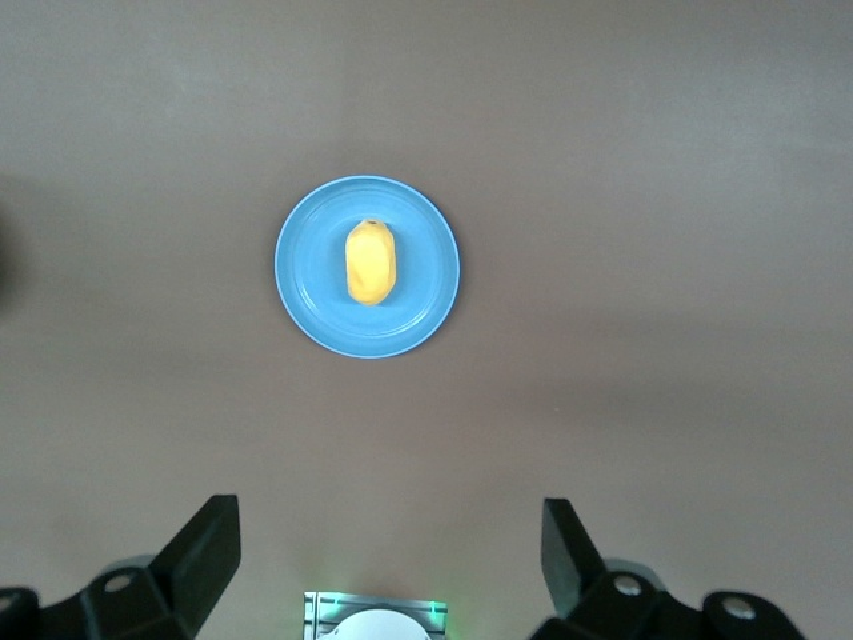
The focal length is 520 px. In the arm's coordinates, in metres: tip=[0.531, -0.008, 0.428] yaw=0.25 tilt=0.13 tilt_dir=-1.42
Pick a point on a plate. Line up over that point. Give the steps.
Plate: pixel (420, 286)
Spot straight below the gripper: (420, 283)
Gap right in the image ≈ -0.001 m
Gap up in the image ≈ -0.003 m
Image right, in the arm's axes = (cos(yaw), sin(yaw)) = (cos(0.25), sin(0.25)) = (0.969, 0.247)
Image up, in the arm's axes = (-sin(yaw), cos(yaw)) = (-0.247, 0.969)
Move = gap right × image right + gap up × image up = -0.001 × (0.969, 0.247) + (-0.003) × (-0.247, 0.969) = (0.000, -0.003) m
Goal = tip + move = (0.531, -0.008) + (0.000, -0.003) = (0.531, -0.011) m
Length of the move = √(0.000² + (-0.003)²) = 0.003 m
Lined up to begin with (within 0.02 m)? 0.003 < 0.02, so yes
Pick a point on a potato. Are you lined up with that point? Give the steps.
Potato: pixel (372, 262)
Spot straight below the gripper: (420, 283)
Gap right in the image ≈ -0.047 m
Gap up in the image ≈ 0.031 m
Image right, in the arm's axes = (cos(yaw), sin(yaw)) = (cos(0.25), sin(0.25)) = (0.969, 0.247)
Image up, in the arm's axes = (-sin(yaw), cos(yaw)) = (-0.247, 0.969)
Move = gap right × image right + gap up × image up = -0.047 × (0.969, 0.247) + 0.031 × (-0.247, 0.969) = (-0.053, 0.018) m
Goal = tip + move = (0.531, -0.008) + (-0.053, 0.018) = (0.478, 0.010) m
Length of the move = √((-0.053)² + 0.018²) = 0.056 m
Lined up (within 0.02 m)? 0.056 ≥ 0.02, so no
